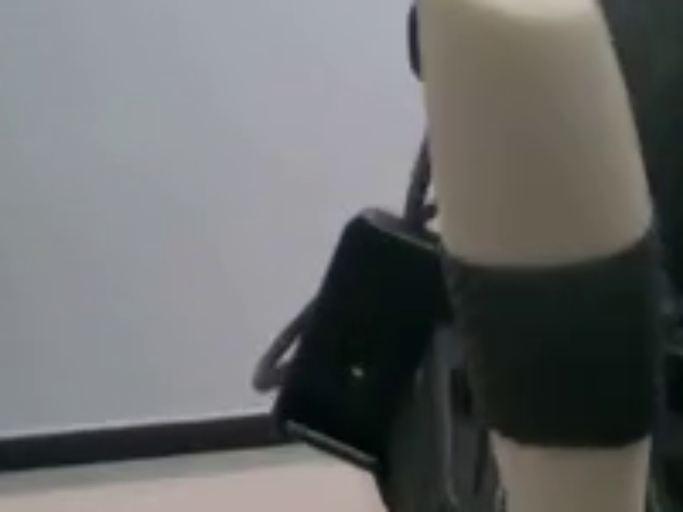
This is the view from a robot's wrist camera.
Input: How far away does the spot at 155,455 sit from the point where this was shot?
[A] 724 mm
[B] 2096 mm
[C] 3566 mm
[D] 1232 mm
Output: [B]
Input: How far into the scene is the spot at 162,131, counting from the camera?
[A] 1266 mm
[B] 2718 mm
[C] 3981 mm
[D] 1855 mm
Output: [D]
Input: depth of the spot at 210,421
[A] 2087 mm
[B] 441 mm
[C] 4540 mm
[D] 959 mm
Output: [A]
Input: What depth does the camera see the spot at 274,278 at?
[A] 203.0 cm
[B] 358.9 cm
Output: [A]
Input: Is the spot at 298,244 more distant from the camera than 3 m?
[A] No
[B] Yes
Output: [A]
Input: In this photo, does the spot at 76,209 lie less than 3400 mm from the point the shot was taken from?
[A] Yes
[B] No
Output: [A]
